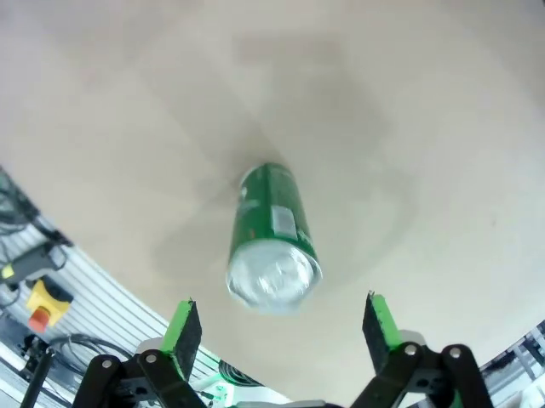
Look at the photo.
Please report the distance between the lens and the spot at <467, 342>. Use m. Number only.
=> 0.438
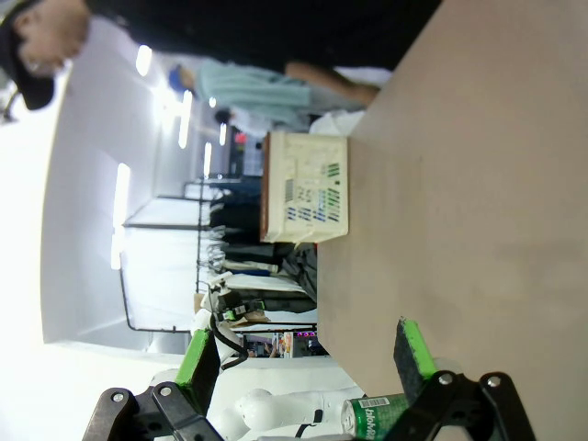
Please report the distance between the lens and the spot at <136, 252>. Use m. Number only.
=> 2.358
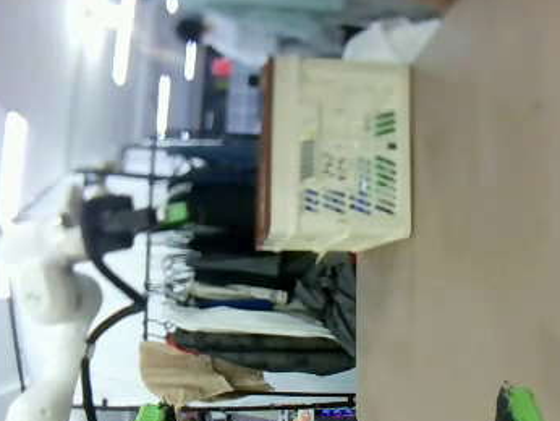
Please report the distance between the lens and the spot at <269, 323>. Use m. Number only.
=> 2.050
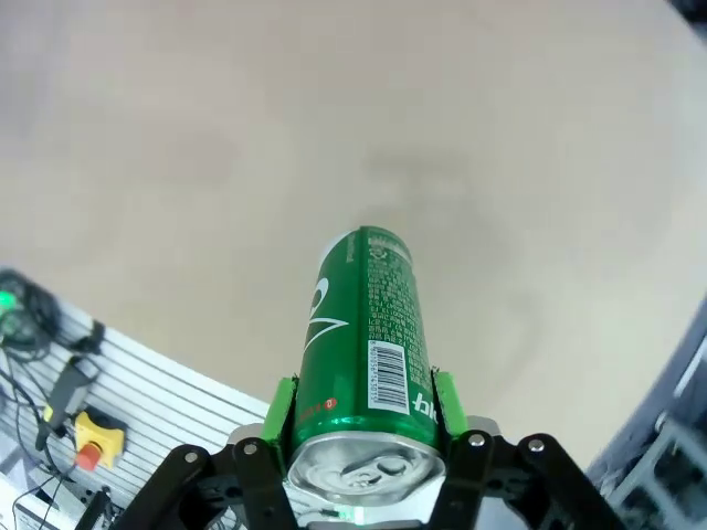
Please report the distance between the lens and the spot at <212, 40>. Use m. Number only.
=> 0.293
